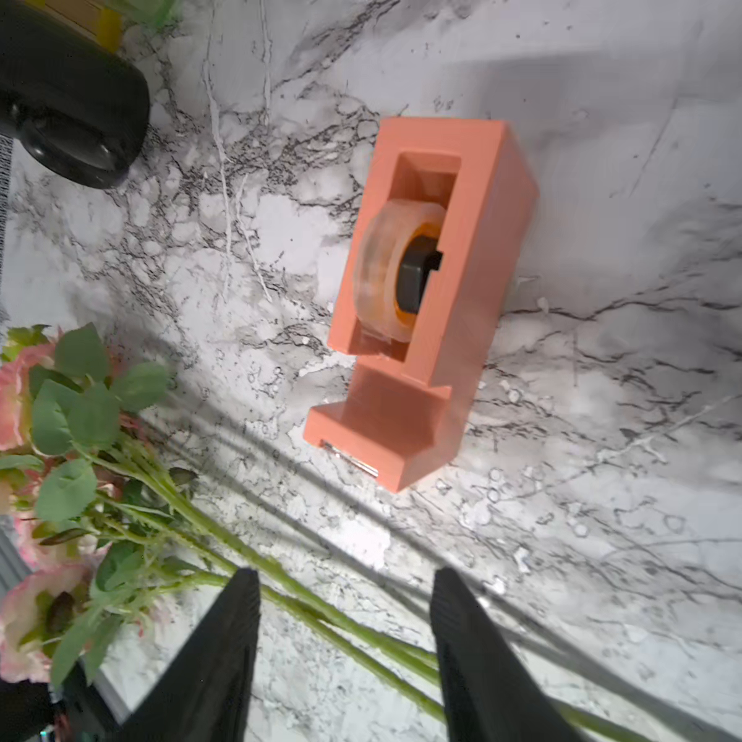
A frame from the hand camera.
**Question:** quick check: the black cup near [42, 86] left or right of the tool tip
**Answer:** Left.

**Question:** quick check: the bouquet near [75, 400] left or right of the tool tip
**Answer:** Left.

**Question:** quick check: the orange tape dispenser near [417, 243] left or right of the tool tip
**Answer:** Right.

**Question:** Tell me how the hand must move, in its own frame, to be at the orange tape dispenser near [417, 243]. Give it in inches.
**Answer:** Right by 0.9 inches; up by 2.3 inches; forward by 3.1 inches.

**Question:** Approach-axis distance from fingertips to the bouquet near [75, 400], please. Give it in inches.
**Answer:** Around 6.1 inches.

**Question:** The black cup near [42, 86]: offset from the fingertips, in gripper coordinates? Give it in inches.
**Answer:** Left by 8.1 inches; up by 4.6 inches; forward by 10.2 inches.

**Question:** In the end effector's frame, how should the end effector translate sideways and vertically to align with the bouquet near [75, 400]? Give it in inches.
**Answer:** Left by 6.7 inches; down by 1.8 inches.

